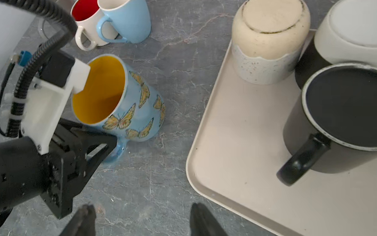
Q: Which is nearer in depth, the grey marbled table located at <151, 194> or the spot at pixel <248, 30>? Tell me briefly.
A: The spot at pixel <248, 30> is the nearer one.
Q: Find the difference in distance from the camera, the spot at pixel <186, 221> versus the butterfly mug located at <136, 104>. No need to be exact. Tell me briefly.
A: The spot at pixel <186, 221> is farther by 6 cm.
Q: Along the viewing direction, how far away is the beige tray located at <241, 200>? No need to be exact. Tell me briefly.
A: Maybe 30 cm.
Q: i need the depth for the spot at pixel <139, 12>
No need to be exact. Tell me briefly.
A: It's roughly 37 cm from the lens.
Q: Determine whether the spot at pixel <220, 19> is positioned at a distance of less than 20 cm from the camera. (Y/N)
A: N
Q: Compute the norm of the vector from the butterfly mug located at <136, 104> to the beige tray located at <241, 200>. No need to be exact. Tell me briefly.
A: Close to 17 cm.
